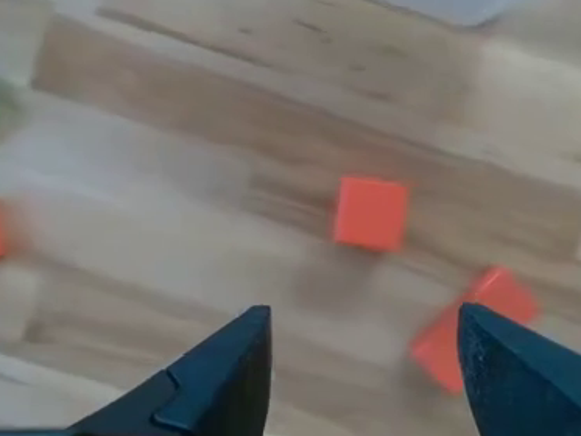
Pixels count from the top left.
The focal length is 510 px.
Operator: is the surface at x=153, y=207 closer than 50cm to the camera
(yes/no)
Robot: Yes.
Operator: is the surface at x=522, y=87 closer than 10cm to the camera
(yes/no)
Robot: No.
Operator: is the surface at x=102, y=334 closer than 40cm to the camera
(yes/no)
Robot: Yes.
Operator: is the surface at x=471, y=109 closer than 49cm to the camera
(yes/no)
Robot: Yes.
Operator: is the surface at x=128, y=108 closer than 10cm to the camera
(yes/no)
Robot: No.
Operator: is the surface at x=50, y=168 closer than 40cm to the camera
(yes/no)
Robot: Yes.
